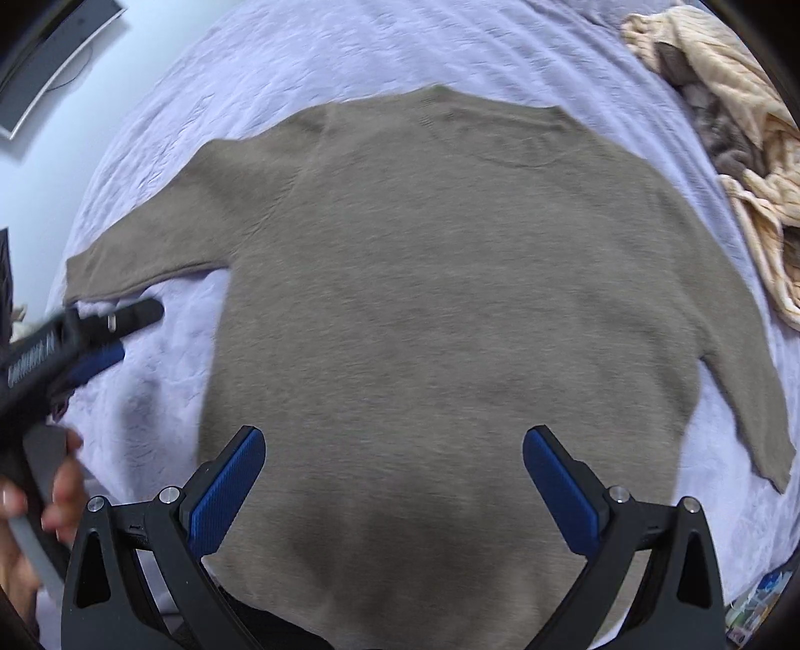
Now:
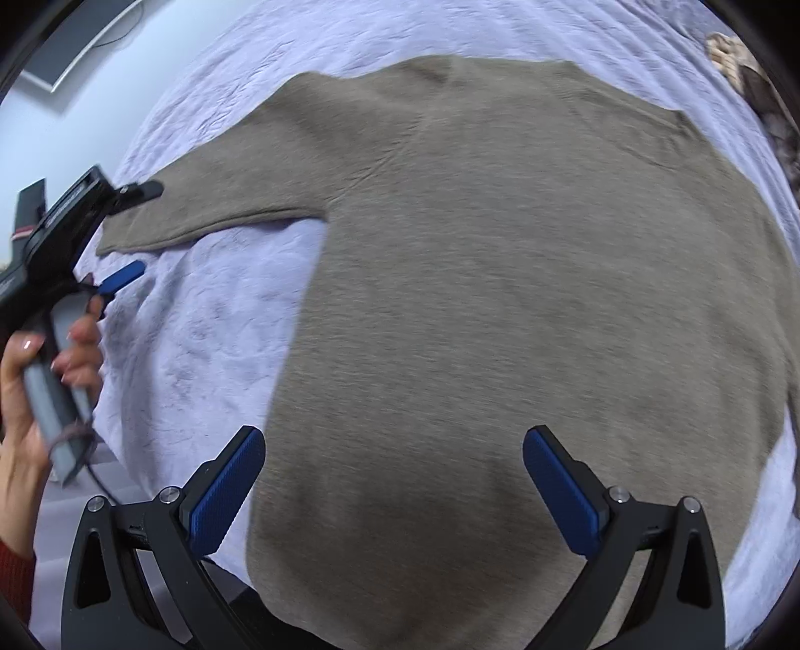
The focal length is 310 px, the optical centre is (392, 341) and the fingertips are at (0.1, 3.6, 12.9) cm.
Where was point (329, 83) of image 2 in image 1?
[230, 148]
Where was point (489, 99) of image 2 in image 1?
[355, 142]
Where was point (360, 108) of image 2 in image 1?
[252, 170]
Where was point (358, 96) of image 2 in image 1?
[251, 158]
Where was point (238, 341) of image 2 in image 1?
[177, 369]
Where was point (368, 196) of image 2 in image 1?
[257, 248]
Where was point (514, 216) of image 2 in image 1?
[366, 246]
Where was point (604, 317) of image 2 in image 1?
[448, 318]
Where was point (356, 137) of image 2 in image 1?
[250, 196]
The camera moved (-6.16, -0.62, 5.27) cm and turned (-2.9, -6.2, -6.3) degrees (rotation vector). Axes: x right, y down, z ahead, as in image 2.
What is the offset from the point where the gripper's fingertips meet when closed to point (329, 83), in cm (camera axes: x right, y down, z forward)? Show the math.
In image 1: (230, 148)
Lens distortion: too large to triangulate
Depth by eye ≈ 18.9 cm
Right of the camera ≈ -5.3 cm
Down from the camera ≈ -21.7 cm
Offset = (right, down, depth) - fingertips = (-5.3, -21.7, 18.9) - (0.1, 3.6, 12.9) = (-5.4, -25.3, 6.0) cm
Between the fingers? no
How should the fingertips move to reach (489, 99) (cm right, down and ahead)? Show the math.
In image 1: (355, 142)
Lens distortion: too large to triangulate
Depth by eye ≈ 17.6 cm
Right of the camera ≈ 7.5 cm
Down from the camera ≈ -18.7 cm
Offset = (right, down, depth) - fingertips = (7.5, -18.7, 17.6) - (0.1, 3.6, 12.9) = (7.4, -22.3, 4.7) cm
Between the fingers? no
